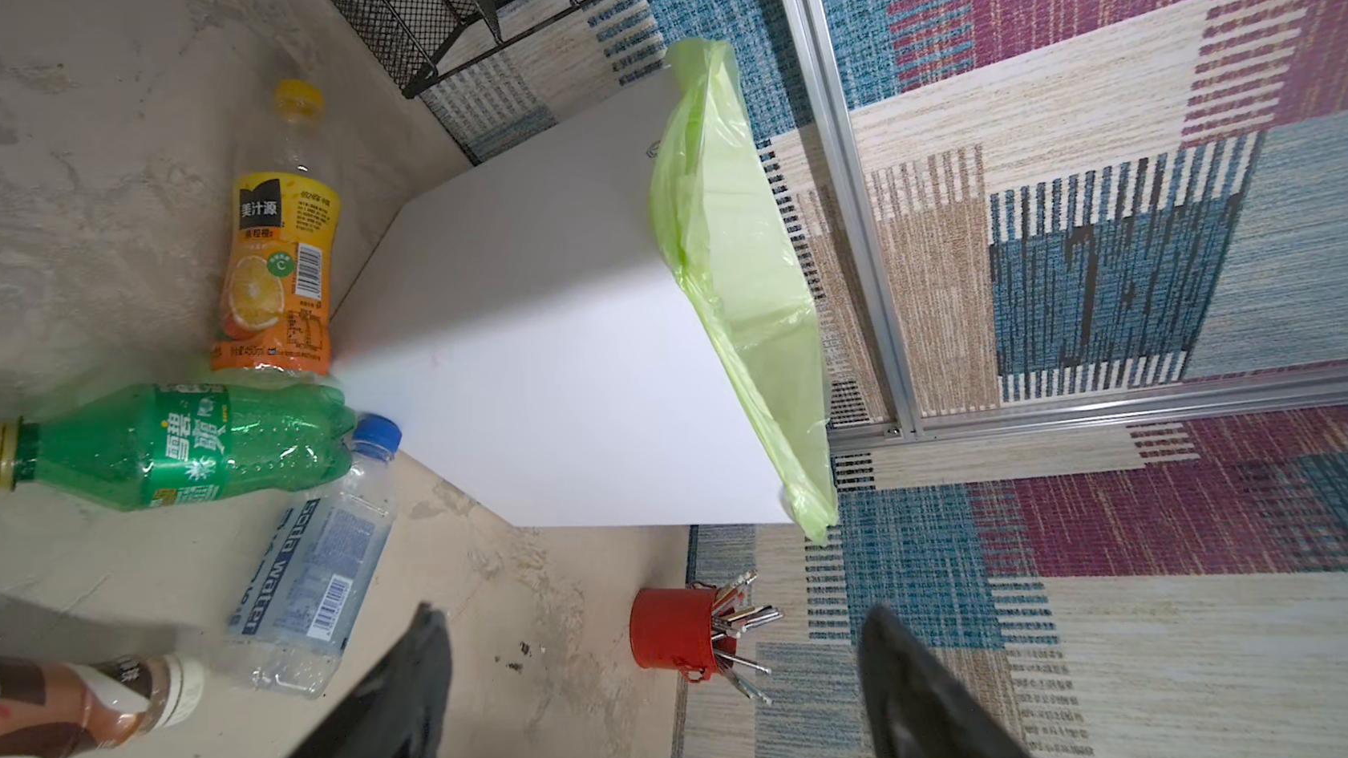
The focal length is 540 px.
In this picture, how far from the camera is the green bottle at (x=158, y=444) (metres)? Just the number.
0.268

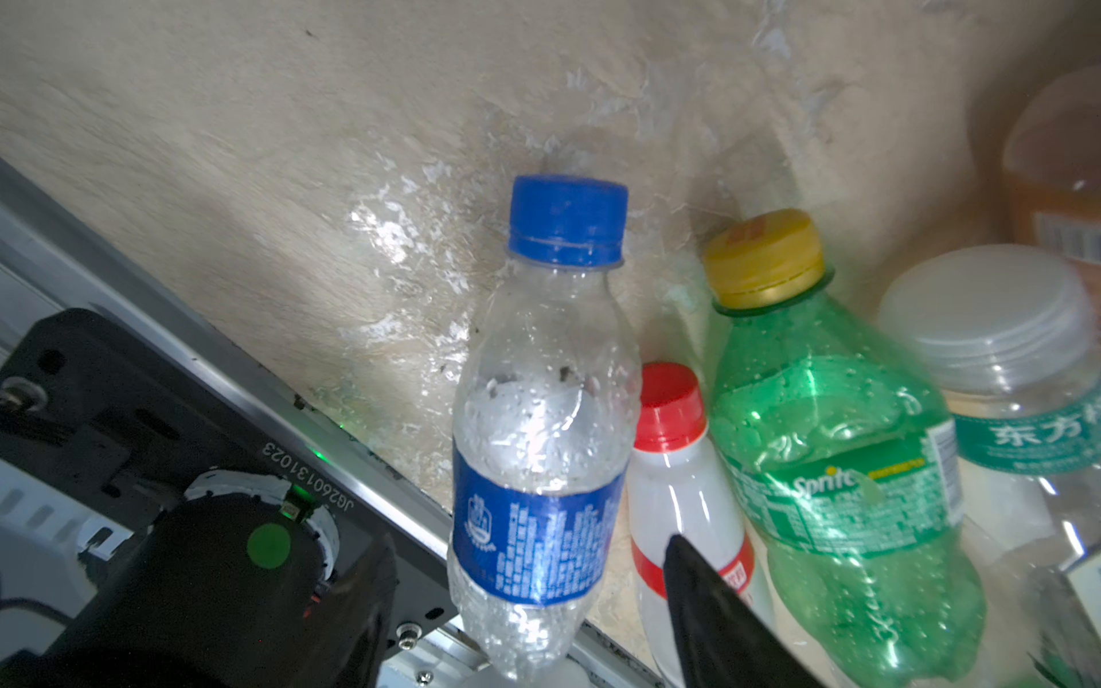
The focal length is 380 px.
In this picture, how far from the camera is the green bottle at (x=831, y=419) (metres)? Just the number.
0.109

